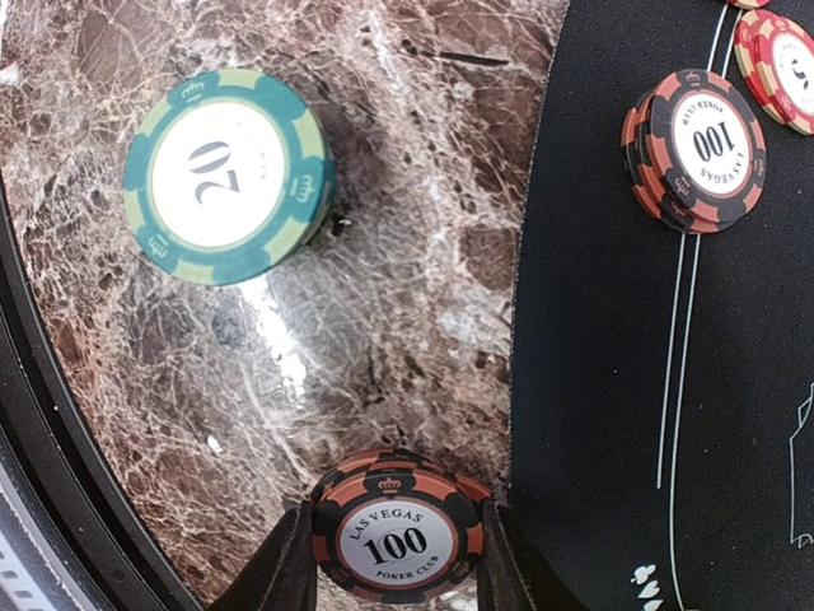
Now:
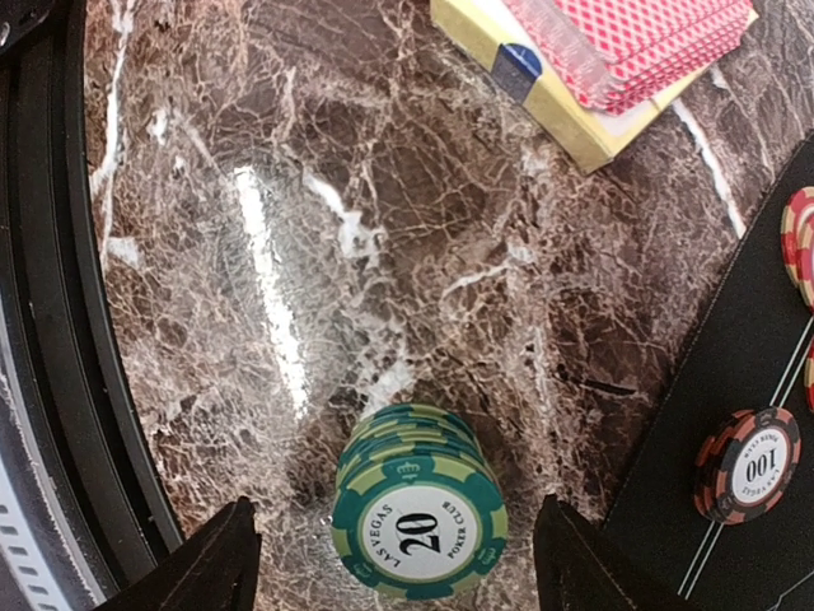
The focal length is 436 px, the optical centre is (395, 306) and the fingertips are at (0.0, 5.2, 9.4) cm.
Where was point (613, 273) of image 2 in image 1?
out of view
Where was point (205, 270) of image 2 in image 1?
[68, 59]
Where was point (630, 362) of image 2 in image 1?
[491, 32]
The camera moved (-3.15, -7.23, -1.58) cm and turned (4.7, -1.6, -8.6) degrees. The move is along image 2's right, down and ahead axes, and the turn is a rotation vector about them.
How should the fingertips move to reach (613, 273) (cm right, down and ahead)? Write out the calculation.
Match in image 1: out of view, so can't triangulate
Depth ~ 11.2 cm
Right of the camera ~ 6.1 cm
Down from the camera ~ -0.9 cm
Offset = (right, down, depth) - fingertips = (6.1, -0.9, 11.2) - (0.0, 5.2, 9.4) = (6.1, -6.1, 1.8) cm
Would closing now pinch that exact spot? no
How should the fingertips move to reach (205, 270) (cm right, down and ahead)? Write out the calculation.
Match in image 1: (68, 59)
Lens distortion: too large to triangulate
Depth ~ 11.9 cm
Right of the camera ~ -5.6 cm
Down from the camera ~ -1.0 cm
Offset = (right, down, depth) - fingertips = (-5.6, -1.0, 11.9) - (0.0, 5.2, 9.4) = (-5.6, -6.2, 2.5) cm
Would closing now pinch that exact spot? no
